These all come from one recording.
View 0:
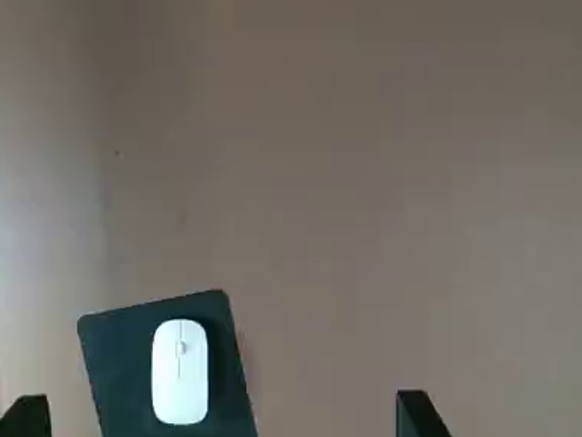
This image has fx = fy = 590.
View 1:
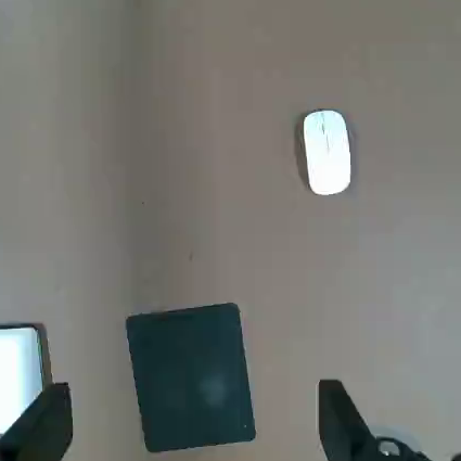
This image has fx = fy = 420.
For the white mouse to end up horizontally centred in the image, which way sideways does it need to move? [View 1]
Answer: left
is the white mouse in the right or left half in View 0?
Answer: left
